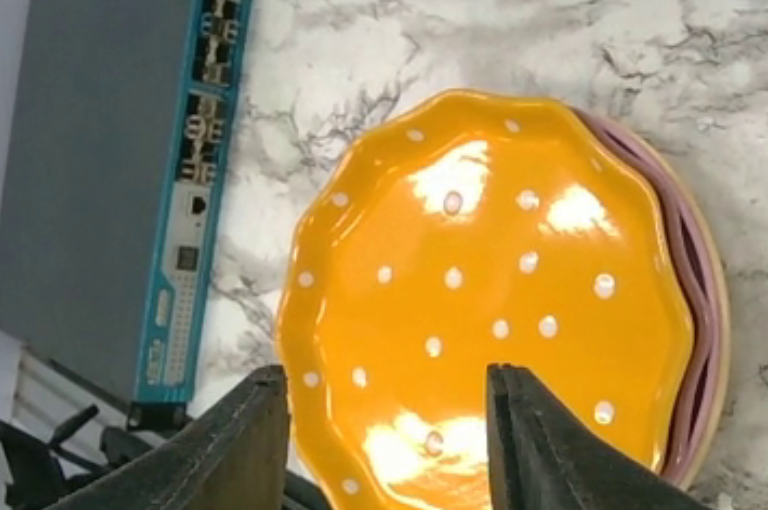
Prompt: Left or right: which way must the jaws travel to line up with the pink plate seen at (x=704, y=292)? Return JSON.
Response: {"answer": "right"}

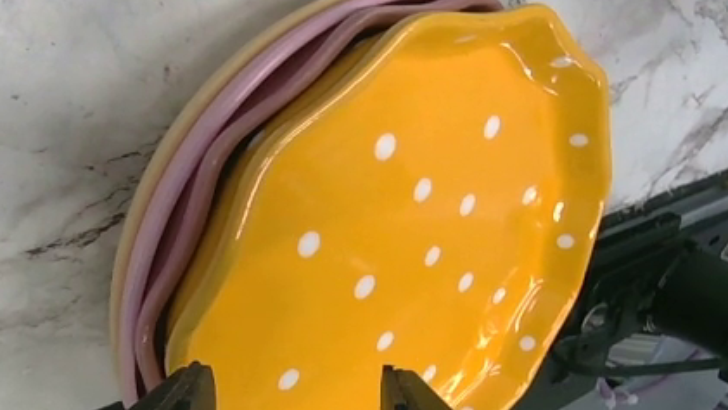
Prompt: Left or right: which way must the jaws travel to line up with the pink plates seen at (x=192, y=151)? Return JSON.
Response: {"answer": "left"}

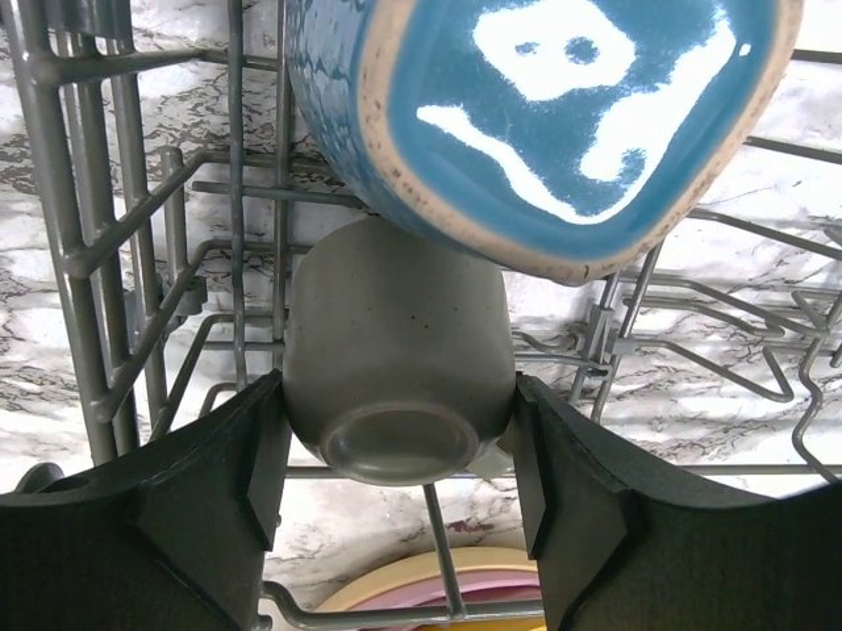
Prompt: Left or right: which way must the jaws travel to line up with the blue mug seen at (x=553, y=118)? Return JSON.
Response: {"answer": "right"}

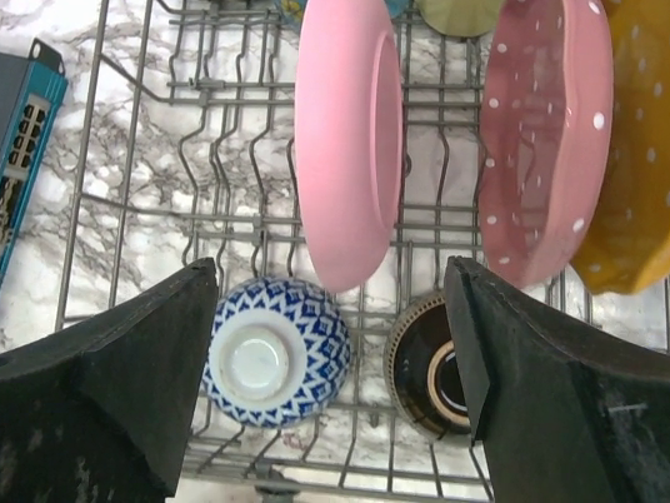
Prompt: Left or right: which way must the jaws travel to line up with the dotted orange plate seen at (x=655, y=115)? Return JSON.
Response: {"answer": "right"}

